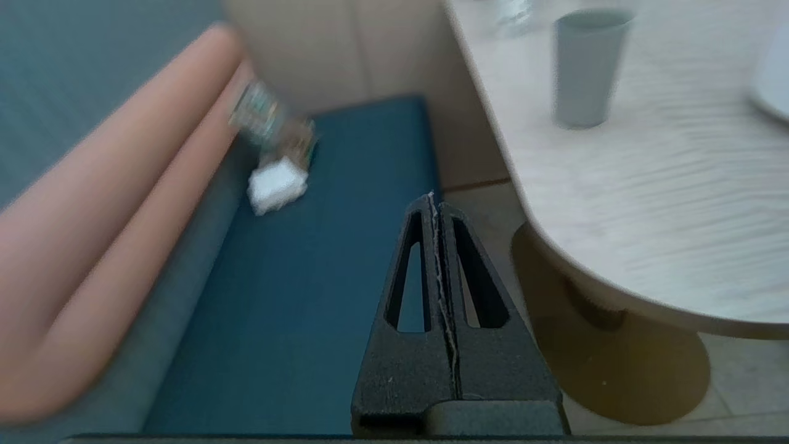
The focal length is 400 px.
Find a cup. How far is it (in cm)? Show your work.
Pixel: (585, 68)
Opposite edges: (555, 68), (617, 69)
Apparent size = sqrt((617 - 555)**2 + (69 - 68)**2) = 62 px
Actual size ~ 6.4 cm
Distance from the camera = focal length * actual size / apparent size = 400 * 6.4 / 62 = 41.3 cm
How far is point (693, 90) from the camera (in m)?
0.496
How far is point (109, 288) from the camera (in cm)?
54.0
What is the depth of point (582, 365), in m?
1.024
